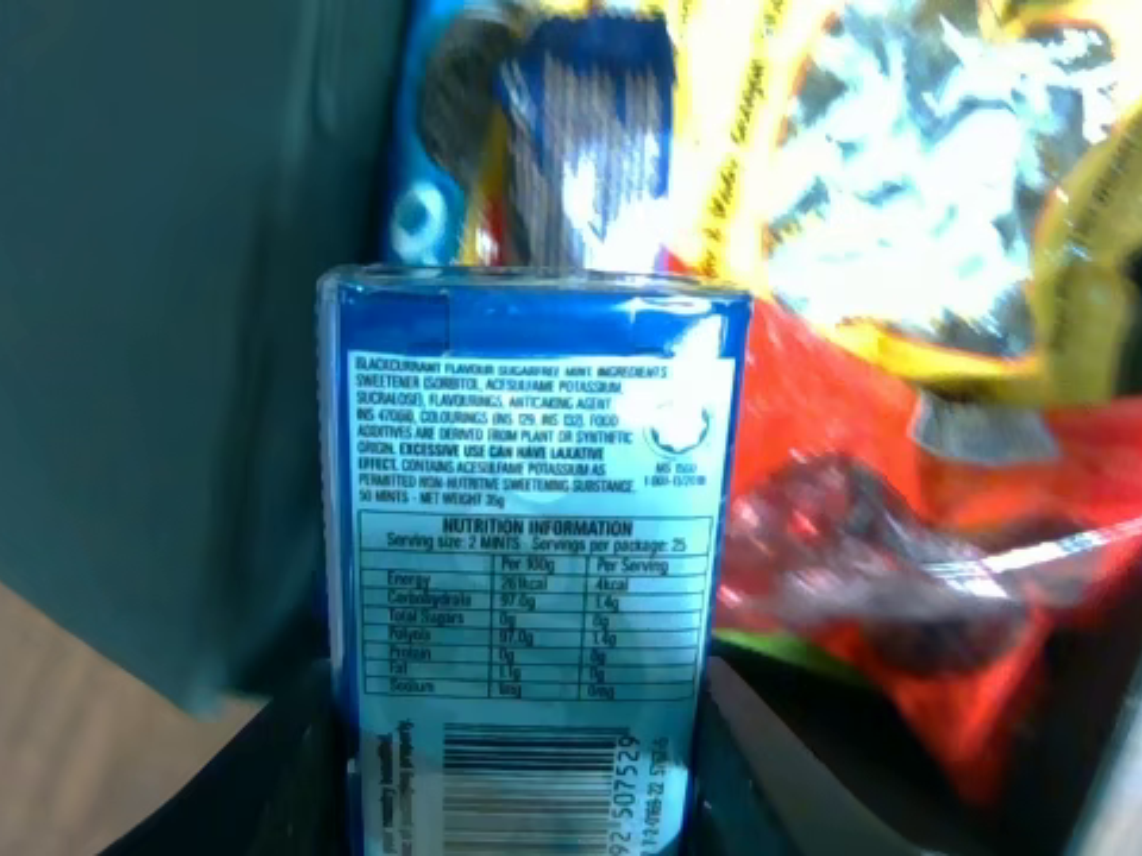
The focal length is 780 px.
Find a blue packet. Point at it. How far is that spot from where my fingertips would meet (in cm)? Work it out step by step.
Where the fingertips would meet: at (500, 702), depth ≈ 9.5 cm
Blue packet: at (531, 393), depth ≈ 6.6 cm
Ahead = object depth − fingertip depth = 6.6 − 9.5 = -2.9 cm
Right of the fingertips ≈ 0.3 cm
Down from the fingertips ≈ -3.7 cm
Straight-line distance = √(ahead² + right² + down²) = √((-2.9)² + 0.3² + (-3.7)²) = 4.7 cm
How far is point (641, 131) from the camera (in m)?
0.139
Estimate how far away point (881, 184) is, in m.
0.160
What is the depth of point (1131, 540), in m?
0.141
